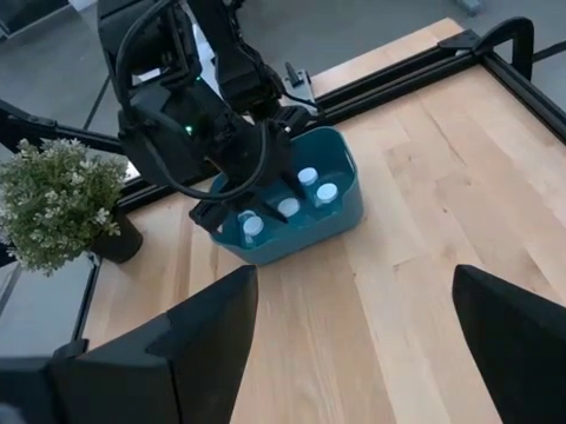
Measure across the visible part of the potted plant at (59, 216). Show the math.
Actual size ≈ 17.2 cm
Opposite edges: (46, 141), (67, 260)
Apparent size = sqrt((67 - 46)^2 + (260 - 141)^2) = 121 px
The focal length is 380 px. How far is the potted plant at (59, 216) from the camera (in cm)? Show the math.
Depth = focal length * actual size / apparent size = 380 * 17.2 / 121 = 54.0 cm
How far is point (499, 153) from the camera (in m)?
0.497
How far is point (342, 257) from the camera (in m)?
0.485
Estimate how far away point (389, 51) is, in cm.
73.7
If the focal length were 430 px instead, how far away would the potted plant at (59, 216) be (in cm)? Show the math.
Depth = focal length * actual size / apparent size = 430 * 17.2 / 121 = 61.1 cm
